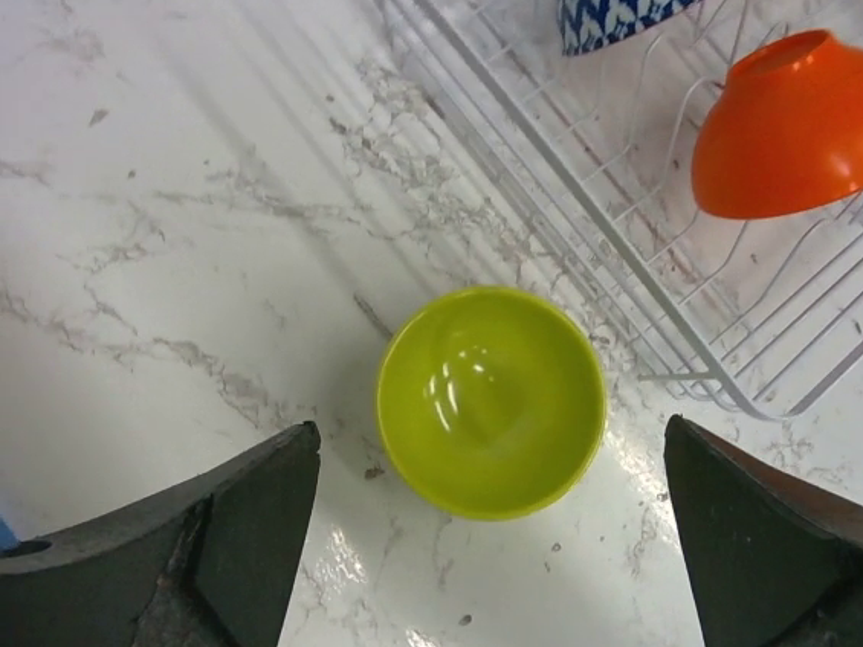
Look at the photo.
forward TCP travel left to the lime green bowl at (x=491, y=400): 4.4 inches
